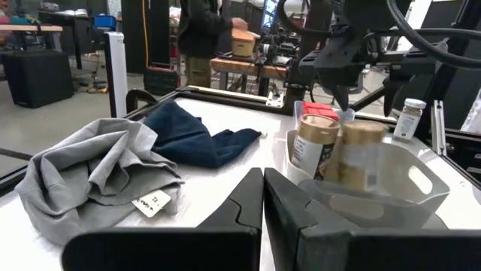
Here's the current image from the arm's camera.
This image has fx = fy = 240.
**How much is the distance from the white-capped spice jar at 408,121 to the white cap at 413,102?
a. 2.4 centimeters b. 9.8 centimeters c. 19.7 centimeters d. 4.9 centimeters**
d.

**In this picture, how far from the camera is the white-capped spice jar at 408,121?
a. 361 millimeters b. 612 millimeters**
b.

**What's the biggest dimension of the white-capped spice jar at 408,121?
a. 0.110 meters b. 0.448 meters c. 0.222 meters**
a.

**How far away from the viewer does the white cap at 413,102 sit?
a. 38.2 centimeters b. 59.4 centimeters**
b.

